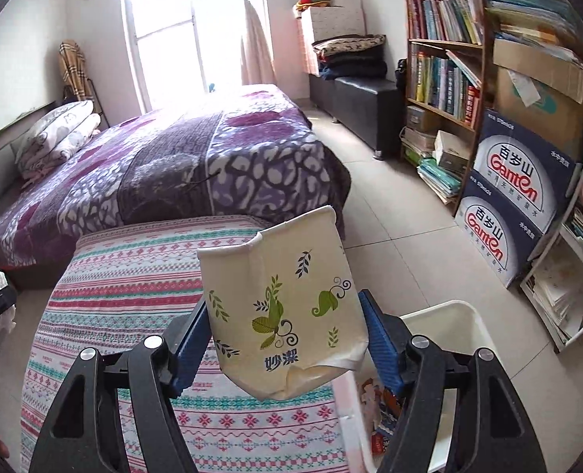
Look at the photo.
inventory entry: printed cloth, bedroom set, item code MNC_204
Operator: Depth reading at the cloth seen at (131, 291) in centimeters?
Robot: 35.0 cm.
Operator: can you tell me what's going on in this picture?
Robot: a black two-fingered gripper is holding up a leaf-print cloth in a bedroom, with a bed, a striped rug, a white bin and a bookshelf around it.
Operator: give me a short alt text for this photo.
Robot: a gripper holds a printed cloth over a striped rug and a white bin in a bedroom.
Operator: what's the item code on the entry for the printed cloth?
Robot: the item code is MNC_204.
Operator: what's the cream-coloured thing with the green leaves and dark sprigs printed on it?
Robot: it looks like a piece of cloth with a plant print, held up by the gripper.
